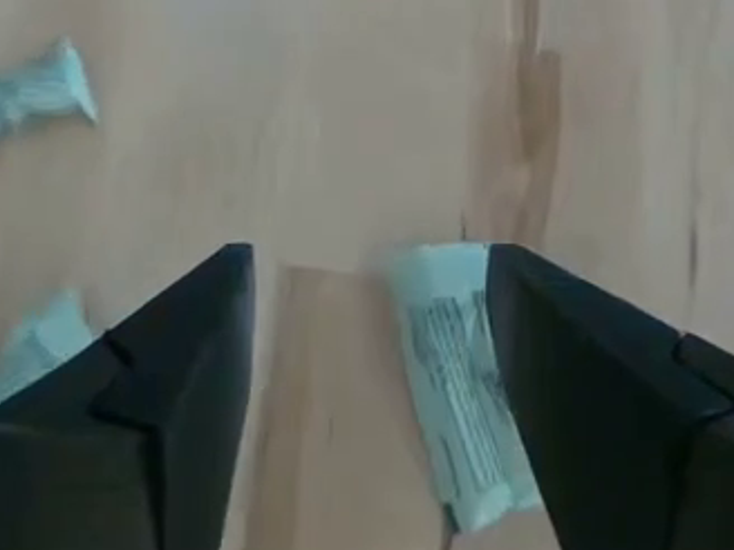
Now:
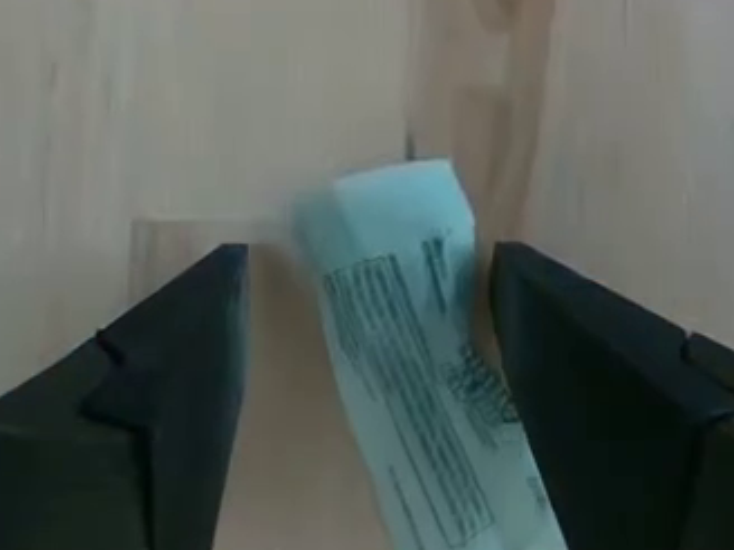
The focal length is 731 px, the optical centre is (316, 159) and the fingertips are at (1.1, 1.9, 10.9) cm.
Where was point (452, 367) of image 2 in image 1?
[488, 371]
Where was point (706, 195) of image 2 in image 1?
[647, 282]
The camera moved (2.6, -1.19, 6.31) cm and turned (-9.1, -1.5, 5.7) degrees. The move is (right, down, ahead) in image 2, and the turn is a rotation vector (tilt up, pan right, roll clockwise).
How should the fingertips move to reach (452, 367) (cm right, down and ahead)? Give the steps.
In image 1: (488, 371)
Lens distortion: small
Without the rotation = (488, 371) rotated by (9.1, 1.5, -5.7) degrees = (517, 232)
Parallax in y = 232 − 367 = -135 px
Pixels from centre = 232 − 159 = 73 px
Depth = (focal length × move down − pixels from centre × move ahead) ÷ parallax = (731 × (-1.19) − 73 × 6.31) ÷ (-135) = (-869.89 − 460.63) ÷ (-135) = -1330.52 ÷ (-135) = 9.9 cm
Right of the camera = (x − centre x) × depth ÷ focal length = (452 − 316) × 9.9 ÷ 731 = 1.8 cm
Down from the camera = (y − centre y) × depth ÷ focal length = (367 − 159) × 9.9 ÷ 731 = 2.8 cm
From the fingertips = (right, down, depth) − fingertips = (1.8, 2.8, 9.9) − (1.1, 1.9, 10.9) = (0.7, 0.9, -1.0) cm
Between the fingers? yes
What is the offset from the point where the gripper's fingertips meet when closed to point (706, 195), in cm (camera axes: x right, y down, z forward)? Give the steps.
In image 1: (647, 282)
Lens distortion: small
Without the rotation = (647, 282) rotated by (9.1, 1.5, -5.7) degrees = (672, 131)
Parallax in y = 131 − 195 = -64 px
Pixels from centre = 131 − 159 = -28 px
Depth = (focal length × move down − pixels from centre × move ahead) ÷ parallax = (731 × (-1.19) − (-28) × 6.31) ÷ (-64) = (-869.89 − (-176.68)) ÷ (-64) = -693.21 ÷ (-64) = 10.8 cm
Right of the camera = (x − centre x) × depth ÷ focal length = (706 − 316) × 10.8 ÷ 731 = 5.8 cm
Down from the camera = (y − centre y) × depth ÷ focal length = (195 − 159) × 10.8 ÷ 731 = 0.5 cm
From the fingertips = (right, down, depth) − fingertips = (5.8, 0.5, 10.8) − (1.1, 1.9, 10.9) = (4.7, -1.4, -0.1) cm
Between the fingers? maybe
